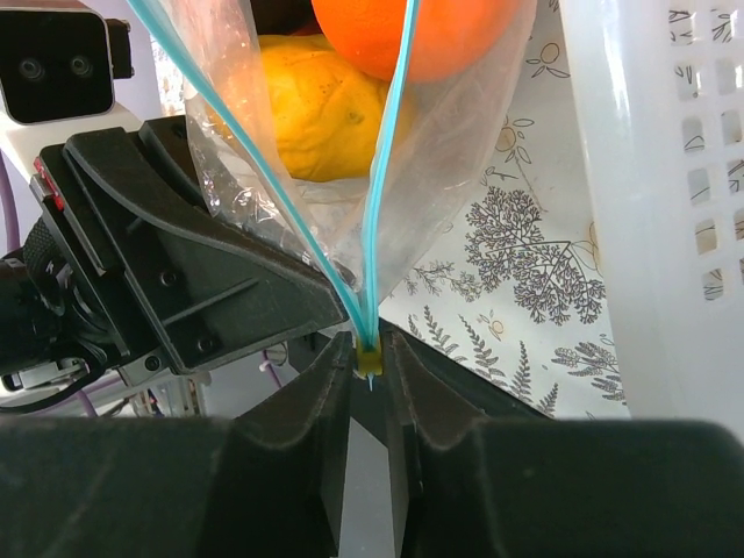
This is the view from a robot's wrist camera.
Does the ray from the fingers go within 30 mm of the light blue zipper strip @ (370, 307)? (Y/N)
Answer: Y
